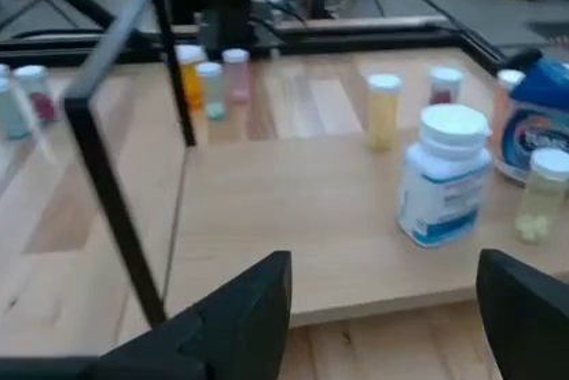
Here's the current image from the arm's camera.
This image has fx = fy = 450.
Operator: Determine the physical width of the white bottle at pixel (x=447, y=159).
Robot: 52 mm.
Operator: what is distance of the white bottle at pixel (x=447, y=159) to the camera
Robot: 261 mm.
